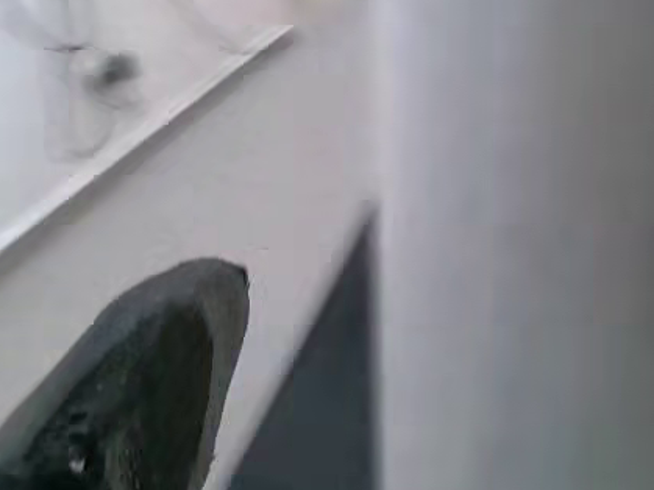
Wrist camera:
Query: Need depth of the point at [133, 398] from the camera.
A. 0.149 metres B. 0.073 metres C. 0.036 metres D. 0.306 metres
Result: B. 0.073 metres
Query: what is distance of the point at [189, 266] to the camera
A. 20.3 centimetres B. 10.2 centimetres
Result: B. 10.2 centimetres
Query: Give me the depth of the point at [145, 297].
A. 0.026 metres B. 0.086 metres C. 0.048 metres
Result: B. 0.086 metres
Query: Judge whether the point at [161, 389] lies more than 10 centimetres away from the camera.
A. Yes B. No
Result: B. No
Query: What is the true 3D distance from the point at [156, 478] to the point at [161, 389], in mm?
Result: 10 millimetres.
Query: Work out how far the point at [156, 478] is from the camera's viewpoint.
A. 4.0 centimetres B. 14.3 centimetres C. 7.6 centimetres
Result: C. 7.6 centimetres
